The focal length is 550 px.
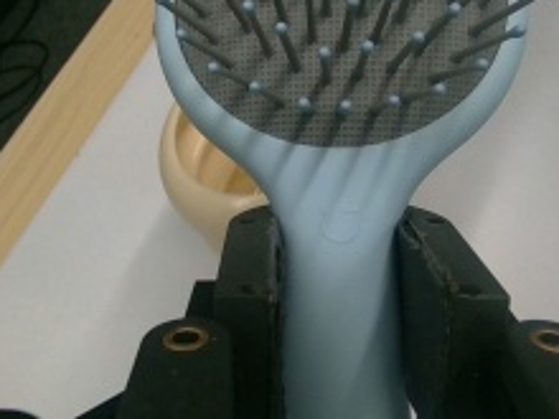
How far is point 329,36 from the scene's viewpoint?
0.306 feet

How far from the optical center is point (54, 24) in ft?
5.528

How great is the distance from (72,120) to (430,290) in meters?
0.419

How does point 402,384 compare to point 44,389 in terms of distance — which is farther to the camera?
point 44,389

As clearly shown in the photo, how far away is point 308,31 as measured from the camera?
9.2 cm

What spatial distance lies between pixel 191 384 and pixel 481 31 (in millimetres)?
72

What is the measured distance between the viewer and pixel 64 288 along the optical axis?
1.114 ft

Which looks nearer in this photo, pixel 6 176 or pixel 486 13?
pixel 486 13

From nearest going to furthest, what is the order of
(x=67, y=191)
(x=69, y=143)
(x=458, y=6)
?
1. (x=458, y=6)
2. (x=67, y=191)
3. (x=69, y=143)

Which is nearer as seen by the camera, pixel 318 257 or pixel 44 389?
pixel 318 257

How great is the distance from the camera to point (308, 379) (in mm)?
85

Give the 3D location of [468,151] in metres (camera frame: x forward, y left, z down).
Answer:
(0.306, -0.105, -0.033)

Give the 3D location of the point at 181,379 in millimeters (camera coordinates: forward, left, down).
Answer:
(61, 11, 19)

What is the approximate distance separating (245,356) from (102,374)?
0.855 ft

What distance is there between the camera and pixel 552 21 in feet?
1.087

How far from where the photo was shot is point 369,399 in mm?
85

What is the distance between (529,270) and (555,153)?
0.227 ft

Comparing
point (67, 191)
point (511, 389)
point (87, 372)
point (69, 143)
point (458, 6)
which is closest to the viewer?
point (511, 389)

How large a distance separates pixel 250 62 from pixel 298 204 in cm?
2.6

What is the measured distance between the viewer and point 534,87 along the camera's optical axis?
1.027ft

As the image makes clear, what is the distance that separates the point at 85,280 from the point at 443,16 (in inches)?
11.69

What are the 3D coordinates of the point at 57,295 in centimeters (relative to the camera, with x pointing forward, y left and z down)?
(33.8, 13.6, 5.3)

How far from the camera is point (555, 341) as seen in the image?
0.226ft
